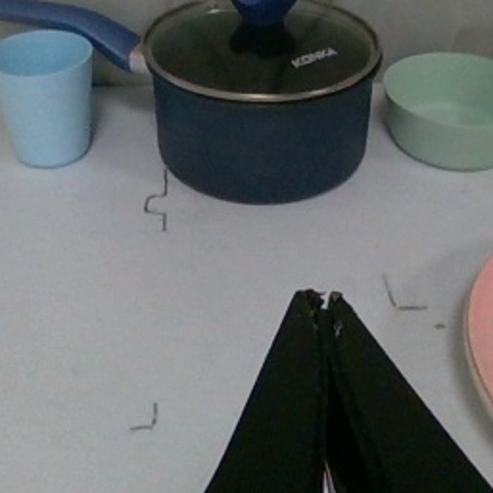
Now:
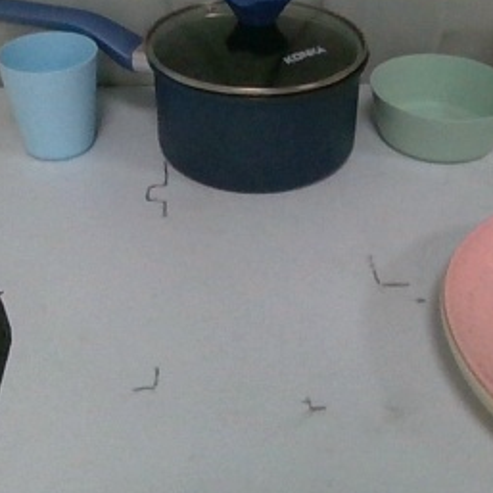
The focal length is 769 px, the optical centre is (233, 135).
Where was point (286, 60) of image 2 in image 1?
[295, 63]
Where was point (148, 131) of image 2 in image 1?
[147, 135]
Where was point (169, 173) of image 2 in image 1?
[169, 182]
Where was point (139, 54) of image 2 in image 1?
[136, 55]
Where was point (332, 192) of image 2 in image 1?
[343, 204]
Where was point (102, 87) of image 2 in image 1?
[98, 87]
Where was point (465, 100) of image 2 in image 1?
[482, 102]
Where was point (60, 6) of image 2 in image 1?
[53, 3]
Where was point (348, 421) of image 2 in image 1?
hidden
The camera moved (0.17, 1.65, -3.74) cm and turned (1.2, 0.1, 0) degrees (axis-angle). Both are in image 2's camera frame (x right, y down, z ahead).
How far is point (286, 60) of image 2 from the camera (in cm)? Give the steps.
Match in image 1: (295, 63)
Lens distortion: small
Without the rotation = (295, 63) rotated by (-1.2, -0.1, 0) degrees = (294, 79)
Shift in y = 79 - 60 = 19 px
Pixels from centre = 79 - 135 = -56 px
Depth = (focal length * move down - pixels from centre * move ahead) / shift = (769 * 1.65 - (-56) * (-3.74)) / 19 = (1268.85 - 209.44) / 19 = 1059.41 / 19 = 55.8 cm
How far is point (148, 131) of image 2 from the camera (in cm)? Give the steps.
Match in image 1: (147, 135)
Lens distortion: small
Without the rotation = (147, 135) rotated by (-1.2, -0.1, 0) degrees = (146, 151)
Shift in y = 151 - 131 = 20 px
Pixels from centre = 151 - 135 = 16 px
Depth = (focal length * move down - pixels from centre * move ahead) / shift = (769 * 1.65 - 16 * (-3.74)) / 20 = (1268.85 - (-59.84)) / 20 = 1328.69 / 20 = 66.4 cm
